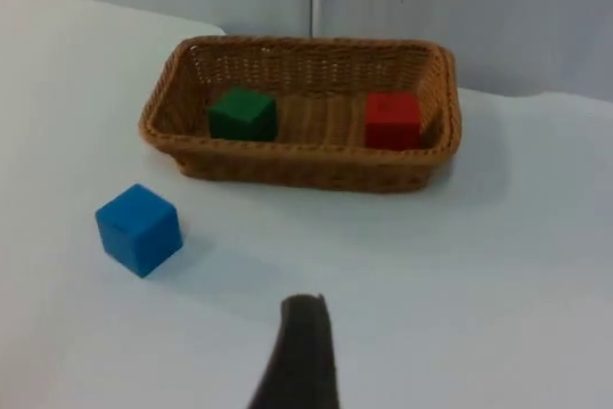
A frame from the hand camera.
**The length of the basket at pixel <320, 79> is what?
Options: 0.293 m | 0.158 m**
0.293 m

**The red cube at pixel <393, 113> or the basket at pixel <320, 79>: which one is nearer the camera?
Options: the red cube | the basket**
the red cube

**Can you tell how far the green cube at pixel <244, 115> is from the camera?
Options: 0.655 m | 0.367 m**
0.655 m

